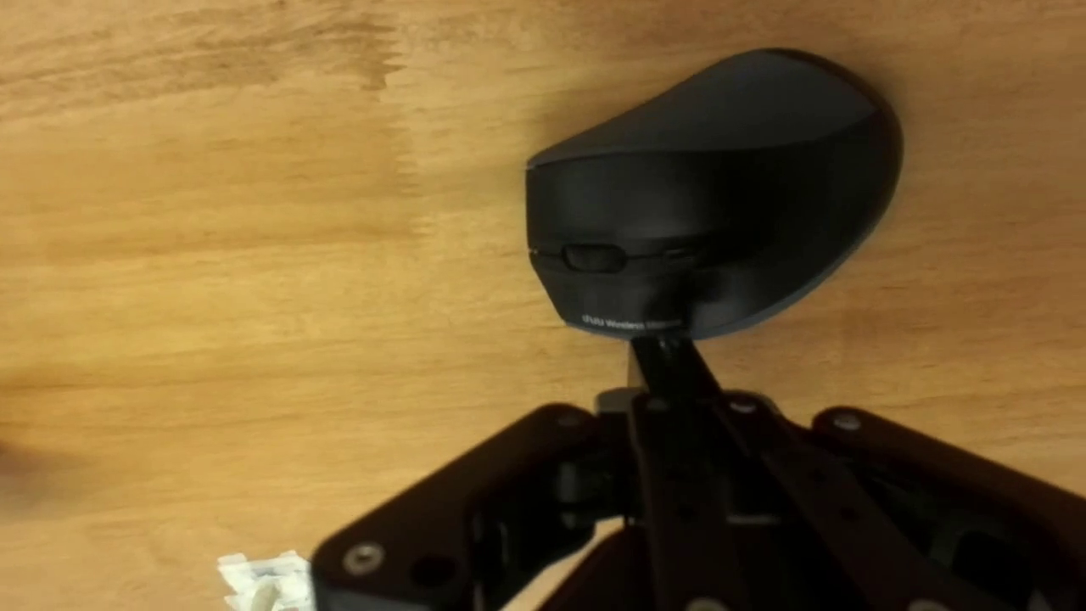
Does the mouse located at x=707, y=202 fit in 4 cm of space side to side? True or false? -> false
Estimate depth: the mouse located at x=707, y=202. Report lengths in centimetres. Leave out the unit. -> 14.6
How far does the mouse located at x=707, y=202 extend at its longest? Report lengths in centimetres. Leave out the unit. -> 10.1
